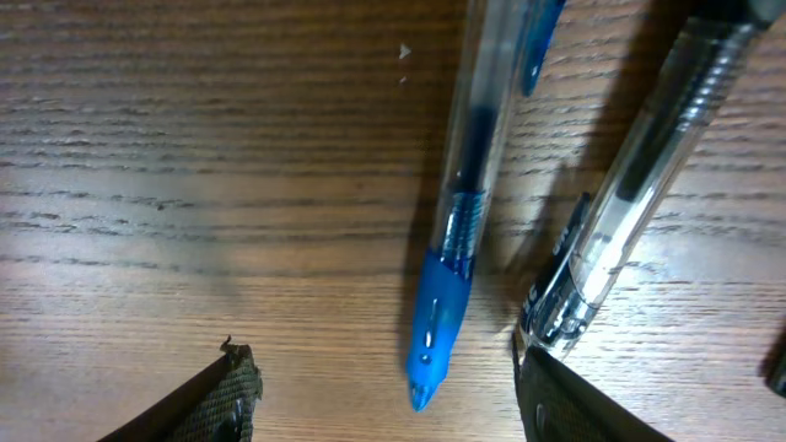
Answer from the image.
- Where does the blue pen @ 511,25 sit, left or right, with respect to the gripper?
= right
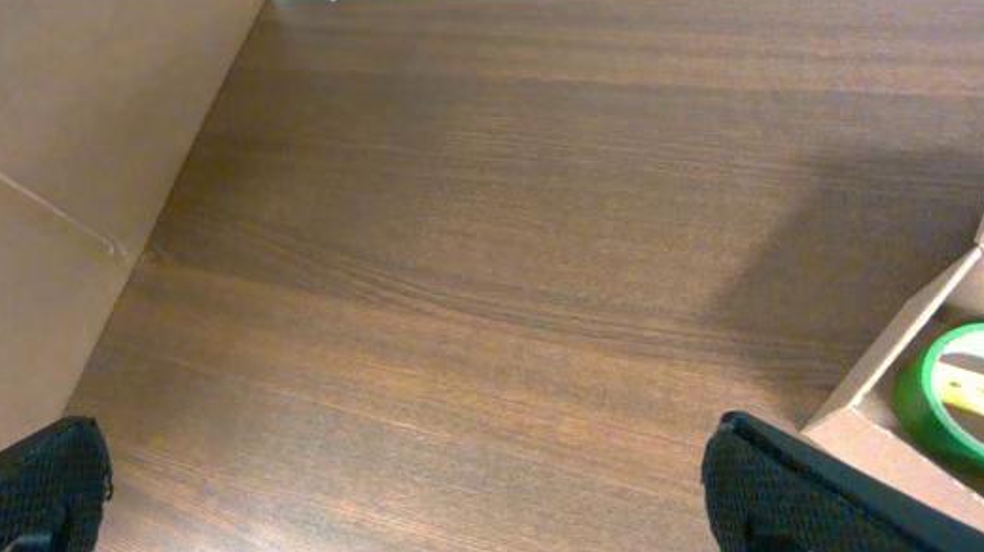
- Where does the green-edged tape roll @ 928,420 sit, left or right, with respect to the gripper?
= right
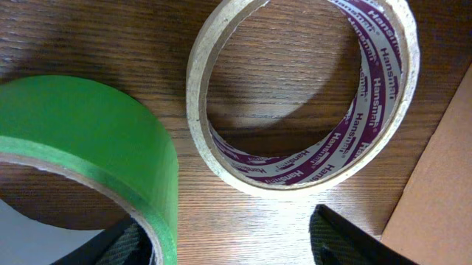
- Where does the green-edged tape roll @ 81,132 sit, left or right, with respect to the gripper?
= left
